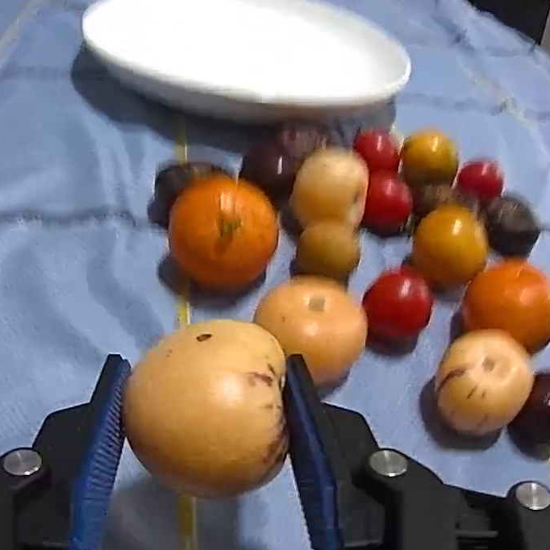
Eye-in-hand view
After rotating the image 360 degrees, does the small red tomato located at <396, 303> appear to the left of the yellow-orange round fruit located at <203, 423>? No
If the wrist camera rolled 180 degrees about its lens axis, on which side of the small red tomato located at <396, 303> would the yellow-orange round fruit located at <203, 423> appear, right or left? Right
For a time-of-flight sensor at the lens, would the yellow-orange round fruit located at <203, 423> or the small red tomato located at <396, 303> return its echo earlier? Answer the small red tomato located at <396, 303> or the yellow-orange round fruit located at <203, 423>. The yellow-orange round fruit
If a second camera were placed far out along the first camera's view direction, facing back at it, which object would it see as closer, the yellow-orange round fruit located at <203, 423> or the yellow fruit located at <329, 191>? The yellow fruit
